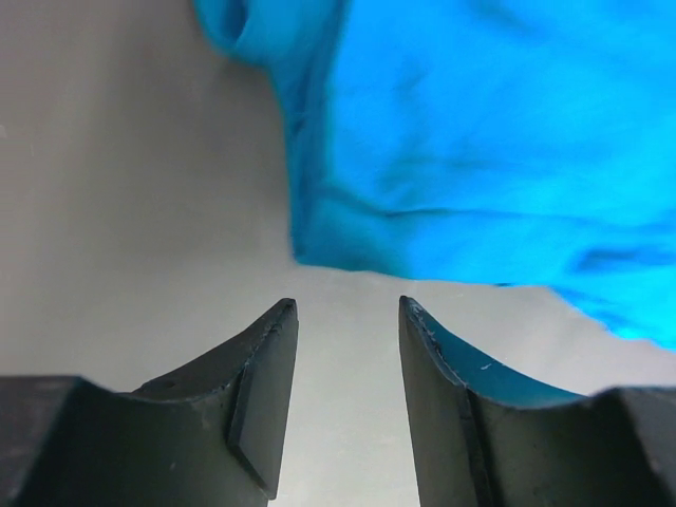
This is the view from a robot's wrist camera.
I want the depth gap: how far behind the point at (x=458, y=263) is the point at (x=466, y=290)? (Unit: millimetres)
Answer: about 56 millimetres
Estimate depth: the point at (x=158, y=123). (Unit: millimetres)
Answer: about 140 millimetres
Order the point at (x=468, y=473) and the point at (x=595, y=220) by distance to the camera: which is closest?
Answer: the point at (x=468, y=473)
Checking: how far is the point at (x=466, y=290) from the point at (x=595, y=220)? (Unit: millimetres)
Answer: about 71 millimetres
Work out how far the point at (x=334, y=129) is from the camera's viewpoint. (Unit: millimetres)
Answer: about 128 millimetres
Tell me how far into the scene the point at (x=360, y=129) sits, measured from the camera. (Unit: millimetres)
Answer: about 130 millimetres
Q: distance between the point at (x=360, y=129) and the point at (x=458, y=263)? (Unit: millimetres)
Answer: about 62 millimetres
